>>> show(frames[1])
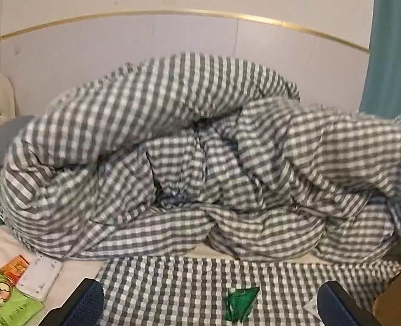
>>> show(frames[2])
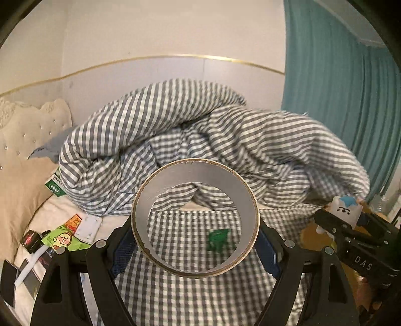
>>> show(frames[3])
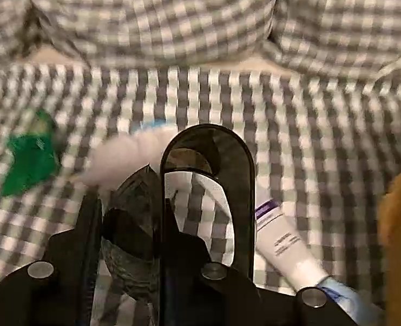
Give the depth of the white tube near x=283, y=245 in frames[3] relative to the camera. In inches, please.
7.7 in

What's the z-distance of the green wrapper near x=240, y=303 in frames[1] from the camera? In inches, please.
14.3 in

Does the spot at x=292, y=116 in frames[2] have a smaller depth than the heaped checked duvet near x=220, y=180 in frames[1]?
yep

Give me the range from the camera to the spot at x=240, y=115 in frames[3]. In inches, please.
10.8 in

